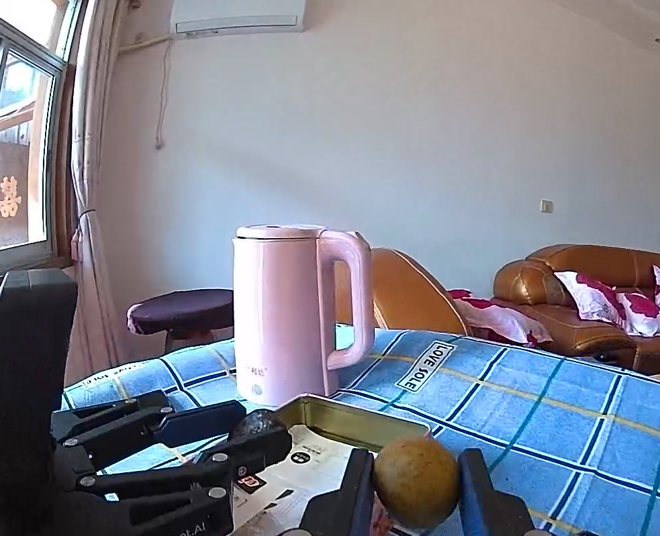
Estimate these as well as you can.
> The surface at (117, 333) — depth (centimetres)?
205.1 centimetres
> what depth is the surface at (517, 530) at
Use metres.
0.063 metres
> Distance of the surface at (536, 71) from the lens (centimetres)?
245.8 centimetres
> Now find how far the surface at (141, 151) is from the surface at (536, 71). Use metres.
2.614 metres
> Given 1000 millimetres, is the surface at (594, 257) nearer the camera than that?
no
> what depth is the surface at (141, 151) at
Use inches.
87.5 inches
